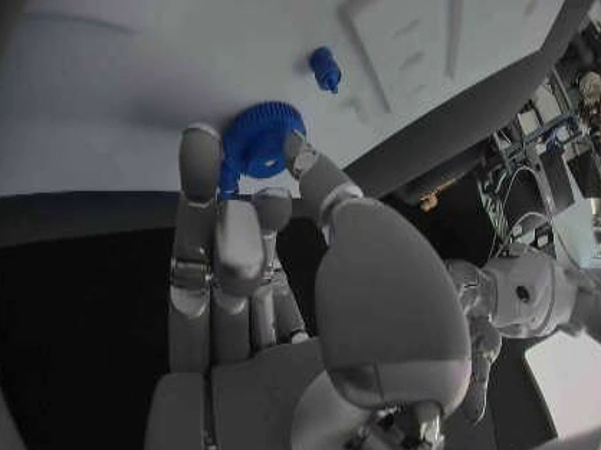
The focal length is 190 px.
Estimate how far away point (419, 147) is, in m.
0.30
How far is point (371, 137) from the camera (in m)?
0.20
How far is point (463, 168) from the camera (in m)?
0.99
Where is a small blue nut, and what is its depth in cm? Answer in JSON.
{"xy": [328, 74], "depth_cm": 8.7}
